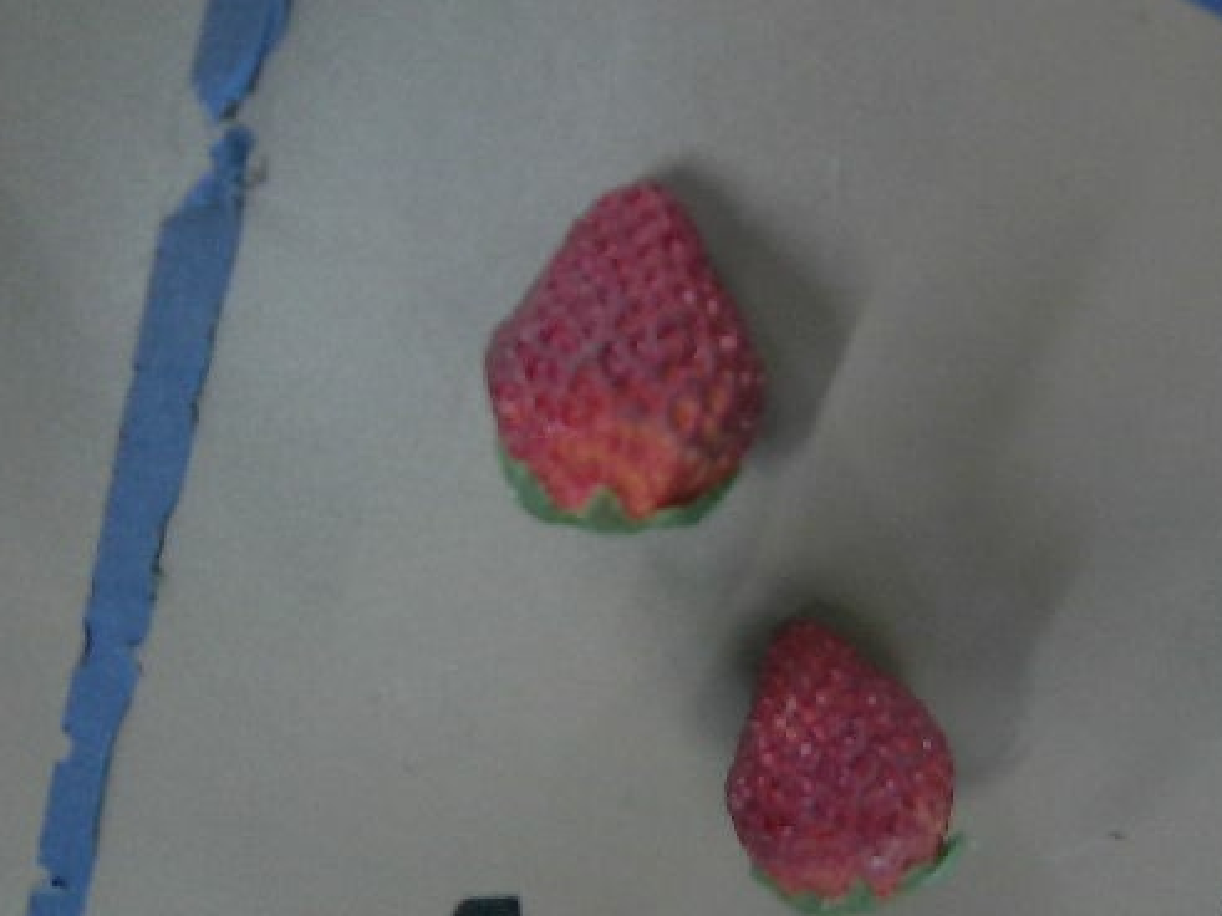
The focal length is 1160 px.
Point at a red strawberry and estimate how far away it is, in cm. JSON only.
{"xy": [623, 372], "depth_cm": 12.1}
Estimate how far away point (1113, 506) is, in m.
0.151
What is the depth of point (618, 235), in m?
0.127
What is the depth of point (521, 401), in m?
0.123
